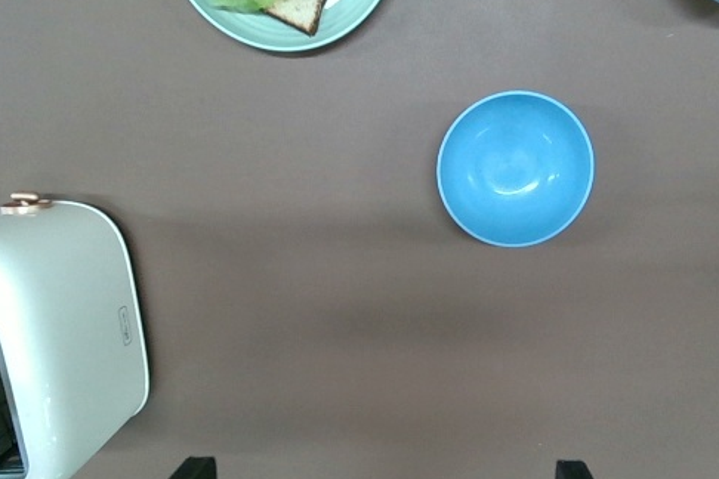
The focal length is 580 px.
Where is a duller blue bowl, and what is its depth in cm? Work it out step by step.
Pixel: (517, 154)
Edge pixels: (437, 168), (593, 168)
Span in pixels = 593 - 437 = 156 px
Real span ≈ 13.4 cm
Depth = focal length · real span / span in pixels = 580 · 13.4 / 156 = 49.8 cm
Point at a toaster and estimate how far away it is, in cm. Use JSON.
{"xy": [46, 354], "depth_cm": 42.8}
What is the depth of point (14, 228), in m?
0.448
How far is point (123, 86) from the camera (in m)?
0.523
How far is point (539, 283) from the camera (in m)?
0.571
